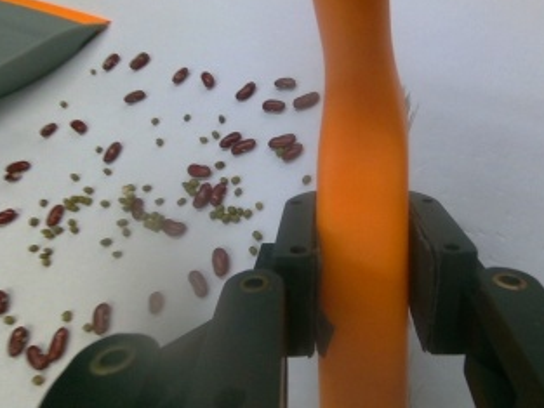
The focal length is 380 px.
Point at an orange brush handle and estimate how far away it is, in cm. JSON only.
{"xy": [362, 160], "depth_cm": 8.3}
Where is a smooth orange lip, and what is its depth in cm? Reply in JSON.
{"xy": [72, 14], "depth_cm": 34.5}
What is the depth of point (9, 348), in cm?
20.5
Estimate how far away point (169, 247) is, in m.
0.215
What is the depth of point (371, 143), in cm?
8.4
